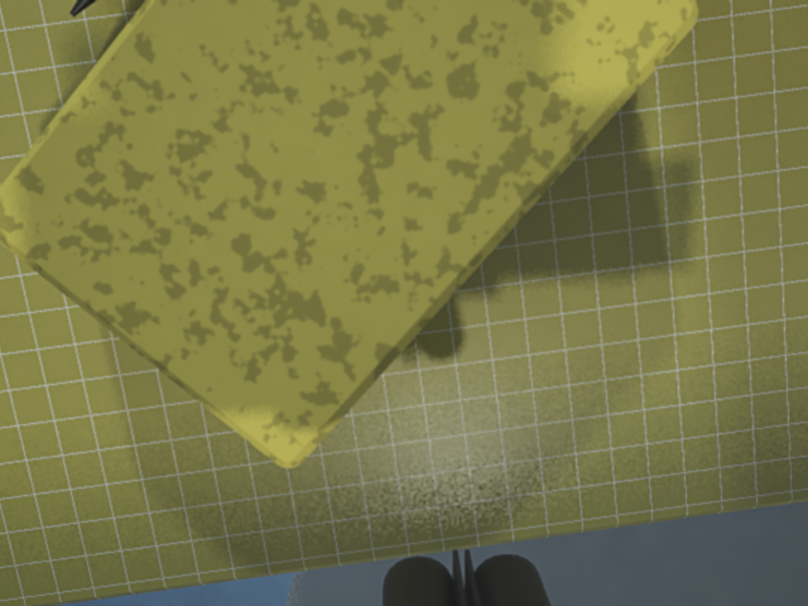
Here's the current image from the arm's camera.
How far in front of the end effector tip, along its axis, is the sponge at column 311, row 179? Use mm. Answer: 19 mm
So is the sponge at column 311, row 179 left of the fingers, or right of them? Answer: left
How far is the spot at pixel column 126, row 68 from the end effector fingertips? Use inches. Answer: 3.8 in
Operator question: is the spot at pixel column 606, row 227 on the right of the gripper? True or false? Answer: true
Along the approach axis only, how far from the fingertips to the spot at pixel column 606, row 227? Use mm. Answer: 52 mm
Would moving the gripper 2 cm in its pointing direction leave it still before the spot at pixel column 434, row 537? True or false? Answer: true
